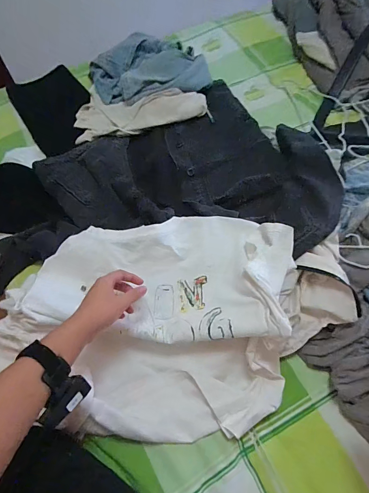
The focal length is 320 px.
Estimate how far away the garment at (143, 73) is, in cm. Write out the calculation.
Edge pixels: (89, 78), (203, 56)
True size ~ 35.2 cm
Size in pixels = sqrt((203 - 89)**2 + (78 - 56)**2) = 116 px
Distance = focal length * true size / size in pixels = 320 * 35.2 / 116 = 97.1 cm
